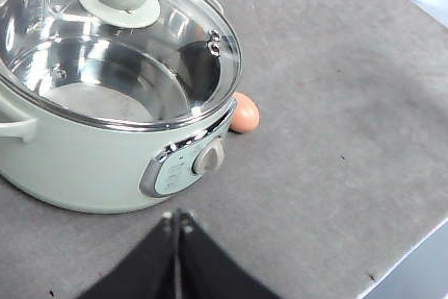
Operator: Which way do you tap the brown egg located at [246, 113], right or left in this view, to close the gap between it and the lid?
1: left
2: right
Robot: 1: left
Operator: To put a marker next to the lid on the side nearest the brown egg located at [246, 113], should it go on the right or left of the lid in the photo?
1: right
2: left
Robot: 1: right
